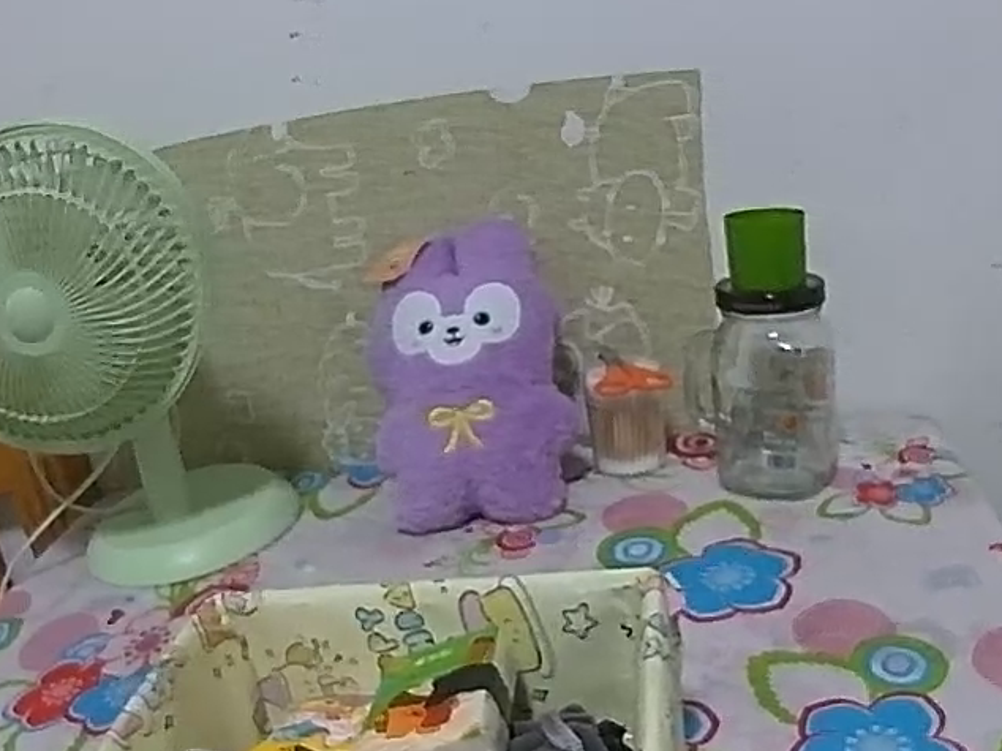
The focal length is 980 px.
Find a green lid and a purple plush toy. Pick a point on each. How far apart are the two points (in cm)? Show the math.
Green lid: at (770, 263), depth ≈ 58.8 cm
Purple plush toy: at (481, 427), depth ≈ 62.9 cm
Offset across the image ≈ 20.9 cm
Depth offset = 62.9 - 58.8 = 4.1 cm
Straight-line distance = √(offset across the image² + depth offset²) = √(20.9² + 4.1²) = 21.3 cm
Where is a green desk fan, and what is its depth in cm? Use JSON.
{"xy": [51, 269], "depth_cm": 48.7}
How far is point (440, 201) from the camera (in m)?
0.700
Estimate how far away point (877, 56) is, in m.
0.658
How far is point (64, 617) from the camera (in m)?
0.578
